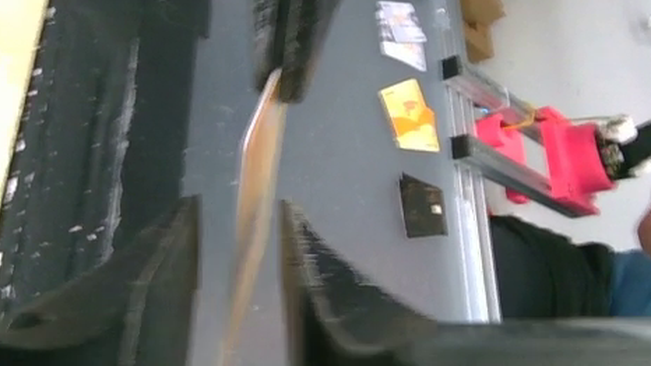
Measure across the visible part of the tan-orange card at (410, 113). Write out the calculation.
True size ≈ 8.2 cm
Opposite edges: (399, 82), (423, 150)
Apparent size = sqrt((423 - 399)^2 + (150 - 82)^2) = 72 px
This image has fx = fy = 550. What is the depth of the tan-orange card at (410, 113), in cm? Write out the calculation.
Depth = focal length * true size / apparent size = 550 * 8.2 / 72 = 62.6 cm
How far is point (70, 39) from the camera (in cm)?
34.7
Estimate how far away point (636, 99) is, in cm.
224.8
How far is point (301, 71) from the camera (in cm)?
13.0
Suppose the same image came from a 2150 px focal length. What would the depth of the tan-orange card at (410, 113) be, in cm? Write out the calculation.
Depth = focal length * true size / apparent size = 2150 * 8.2 / 72 = 244.9 cm
